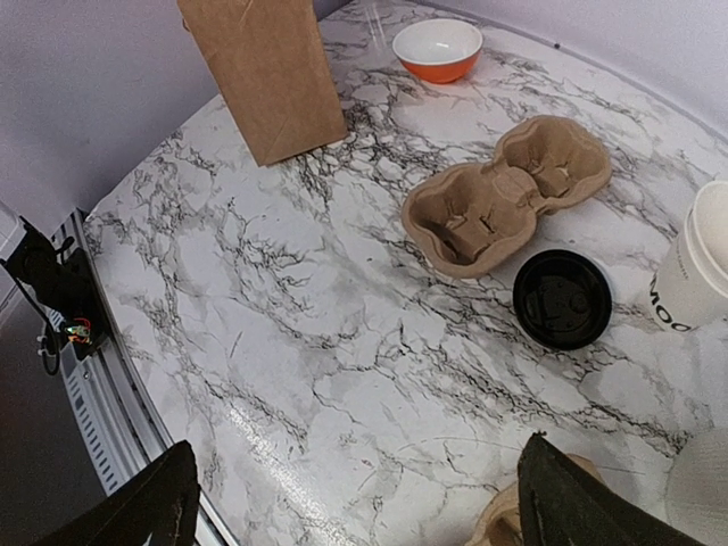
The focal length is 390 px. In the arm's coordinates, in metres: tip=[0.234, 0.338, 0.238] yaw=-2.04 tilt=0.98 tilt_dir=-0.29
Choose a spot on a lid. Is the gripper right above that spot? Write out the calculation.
Lid: at (562, 296)
Spot straight below the gripper: (428, 464)
Offset right in the picture ≈ 0.132 m
Offset up in the picture ≈ 0.129 m
Picture right, in the arm's axes = (cos(yaw), sin(yaw)) = (cos(-2.04), sin(-2.04)) = (-0.452, -0.892)
Picture up, in the arm's axes = (-sin(yaw), cos(yaw)) = (0.892, -0.452)
Move = offset right × picture right + offset up × picture up = 0.132 × (-0.452, -0.892) + 0.129 × (0.892, -0.452) = (0.055, -0.176) m
New position = tip + move = (0.234, 0.338) + (0.055, -0.176) = (0.289, 0.162) m
Length of the move = √(0.055² + (-0.176)²) = 0.184 m
Lined up (within 0.02 m)? 0.184 ≥ 0.02, so no
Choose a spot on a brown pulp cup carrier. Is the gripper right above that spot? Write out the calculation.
Brown pulp cup carrier: at (471, 215)
Spot straight below the gripper: (428, 464)
Offset right in the picture ≈ 0.062 m
Offset up in the picture ≈ 0.223 m
Picture right, in the arm's axes = (cos(yaw), sin(yaw)) = (cos(-2.04), sin(-2.04)) = (-0.452, -0.892)
Picture up, in the arm's axes = (-sin(yaw), cos(yaw)) = (0.892, -0.452)
Move = offset right × picture right + offset up × picture up = 0.062 × (-0.452, -0.892) + 0.223 × (0.892, -0.452) = (0.171, -0.156) m
New position = tip + move = (0.234, 0.338) + (0.171, -0.156) = (0.405, 0.182) m
Length of the move = √(0.171² + (-0.156)²) = 0.231 m
Lined up (within 0.02 m)? 0.231 ≥ 0.02, so no
